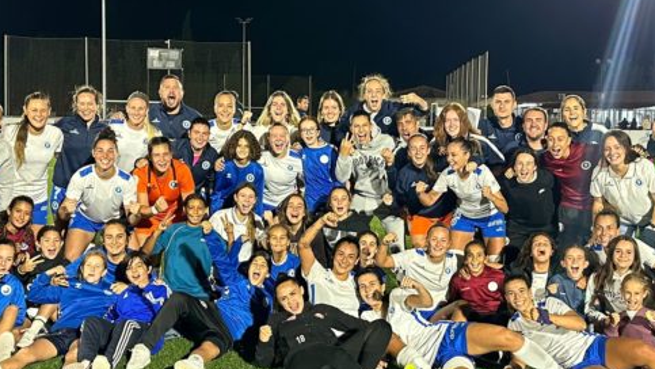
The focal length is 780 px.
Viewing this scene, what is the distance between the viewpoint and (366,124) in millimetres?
6618

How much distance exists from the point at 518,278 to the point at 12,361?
2998 mm

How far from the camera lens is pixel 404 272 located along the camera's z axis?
17.8ft

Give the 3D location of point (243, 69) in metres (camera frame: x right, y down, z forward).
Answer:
(-3.33, -4.54, 30.82)

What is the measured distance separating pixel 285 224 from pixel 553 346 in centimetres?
217

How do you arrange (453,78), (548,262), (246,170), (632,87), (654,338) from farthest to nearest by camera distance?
(632,87)
(453,78)
(246,170)
(548,262)
(654,338)

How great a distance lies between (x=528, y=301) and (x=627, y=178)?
146cm

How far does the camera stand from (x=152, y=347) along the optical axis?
185 inches

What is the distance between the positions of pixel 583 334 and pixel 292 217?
226 cm

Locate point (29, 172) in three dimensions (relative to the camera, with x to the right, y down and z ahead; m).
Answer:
(-2.43, -0.09, 6.35)

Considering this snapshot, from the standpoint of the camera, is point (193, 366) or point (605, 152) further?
point (605, 152)

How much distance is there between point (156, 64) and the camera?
2958 cm

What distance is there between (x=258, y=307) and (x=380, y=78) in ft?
9.05

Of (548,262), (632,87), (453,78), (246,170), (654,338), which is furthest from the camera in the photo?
(632,87)

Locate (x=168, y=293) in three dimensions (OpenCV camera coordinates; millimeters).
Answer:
(-1051, 724, 5153)

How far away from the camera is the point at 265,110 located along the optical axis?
7331 mm

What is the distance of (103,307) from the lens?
501 cm

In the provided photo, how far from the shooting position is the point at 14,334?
4776mm

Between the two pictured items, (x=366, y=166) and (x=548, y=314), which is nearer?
(x=548, y=314)

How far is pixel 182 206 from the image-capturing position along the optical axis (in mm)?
6065

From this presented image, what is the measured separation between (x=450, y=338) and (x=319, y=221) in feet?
4.86

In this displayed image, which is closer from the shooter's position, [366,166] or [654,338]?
[654,338]

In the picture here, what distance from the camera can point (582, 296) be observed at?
16.3 ft
